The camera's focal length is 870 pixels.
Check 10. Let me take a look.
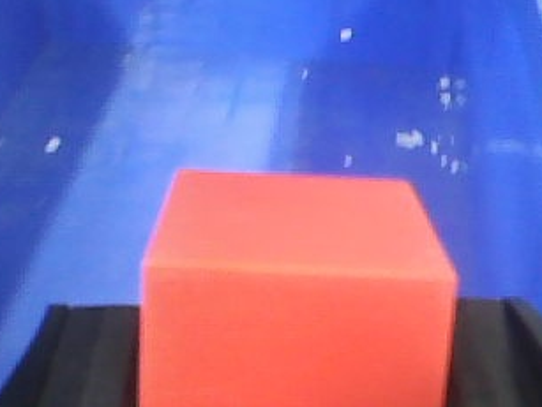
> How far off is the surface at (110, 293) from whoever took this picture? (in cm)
47.2
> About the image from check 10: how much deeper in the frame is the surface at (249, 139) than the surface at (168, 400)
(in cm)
47.7
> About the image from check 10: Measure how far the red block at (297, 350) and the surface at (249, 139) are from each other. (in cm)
48.4
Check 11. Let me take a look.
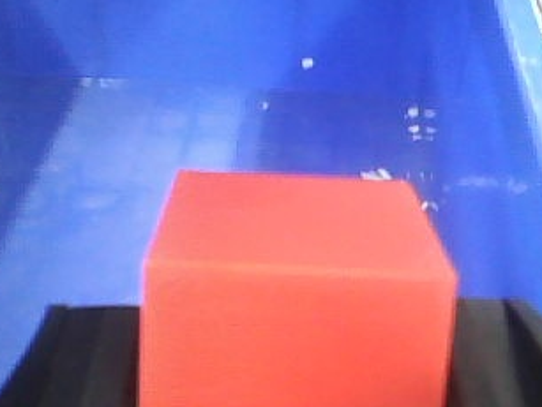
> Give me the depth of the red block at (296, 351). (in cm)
10.0
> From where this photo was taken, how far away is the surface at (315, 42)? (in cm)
58.5
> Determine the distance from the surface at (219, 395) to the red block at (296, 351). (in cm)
1.0
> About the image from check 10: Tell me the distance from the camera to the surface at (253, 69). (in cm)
64.0
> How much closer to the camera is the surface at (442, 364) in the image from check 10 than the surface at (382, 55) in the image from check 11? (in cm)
48.4
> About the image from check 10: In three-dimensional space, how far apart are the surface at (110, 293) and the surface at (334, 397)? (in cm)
38.4
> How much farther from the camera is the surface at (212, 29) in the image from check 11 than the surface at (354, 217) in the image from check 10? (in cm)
47.9
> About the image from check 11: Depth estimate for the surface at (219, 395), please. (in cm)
10.2
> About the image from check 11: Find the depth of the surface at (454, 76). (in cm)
47.9
